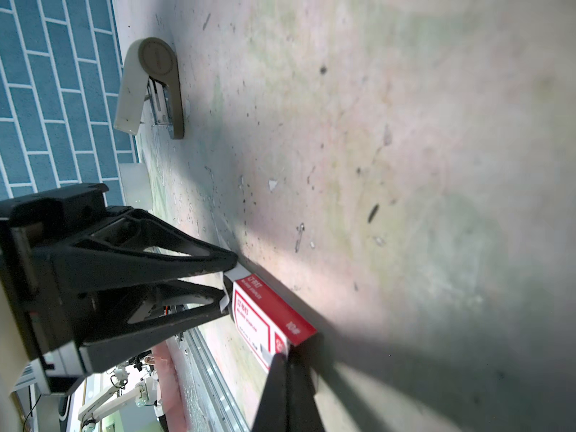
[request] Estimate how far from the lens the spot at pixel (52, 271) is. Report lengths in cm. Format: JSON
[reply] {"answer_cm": 10.1}
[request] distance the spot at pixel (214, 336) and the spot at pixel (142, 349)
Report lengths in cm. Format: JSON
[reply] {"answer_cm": 12.1}
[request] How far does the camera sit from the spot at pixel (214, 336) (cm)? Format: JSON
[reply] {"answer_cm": 23.4}
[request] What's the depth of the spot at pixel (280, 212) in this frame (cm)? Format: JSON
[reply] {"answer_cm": 10.2}
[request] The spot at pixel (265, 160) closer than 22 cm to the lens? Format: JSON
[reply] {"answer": true}
